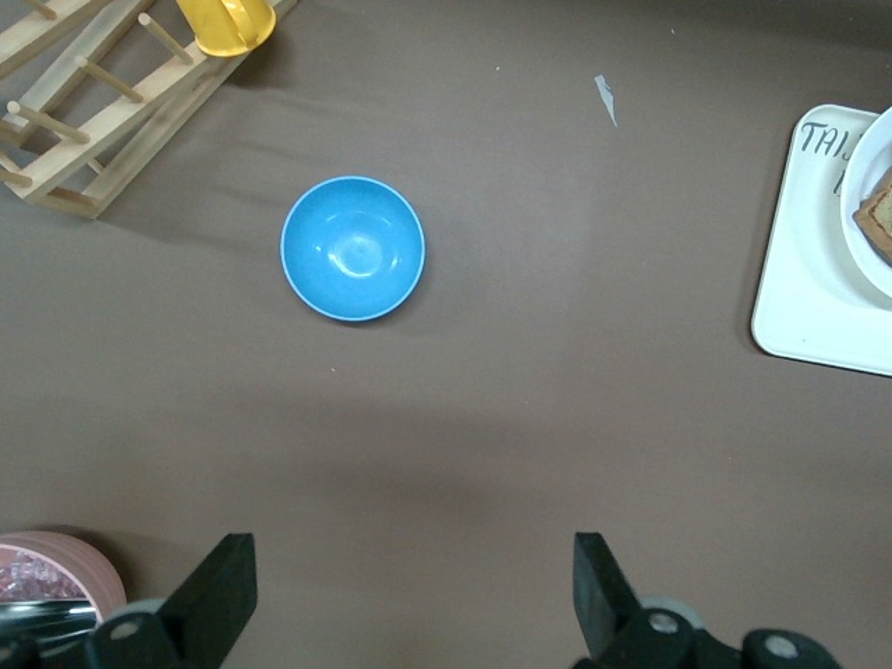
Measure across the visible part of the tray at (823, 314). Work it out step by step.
Actual size: about 27.2 cm
Edge pixels: (821, 106), (821, 363)
Size in the image = 363 - 106 = 257 px
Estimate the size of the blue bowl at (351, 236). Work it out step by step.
Actual size: about 13.5 cm
Edge pixels: (301, 197), (403, 298)
Size in the image = sqrt((403 - 301)^2 + (298 - 197)^2) = 144 px
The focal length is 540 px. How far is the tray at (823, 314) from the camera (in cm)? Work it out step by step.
Depth = focal length * actual size / size in the image = 540 * 27.2 / 257 = 57.2 cm
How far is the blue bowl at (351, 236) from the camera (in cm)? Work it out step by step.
Depth = focal length * actual size / size in the image = 540 * 13.5 / 144 = 50.6 cm
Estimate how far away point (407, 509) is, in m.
0.581
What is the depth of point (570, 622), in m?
0.597
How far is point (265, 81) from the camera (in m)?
0.542
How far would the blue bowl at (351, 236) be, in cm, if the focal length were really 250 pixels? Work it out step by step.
Depth = focal length * actual size / size in the image = 250 * 13.5 / 144 = 23.4 cm
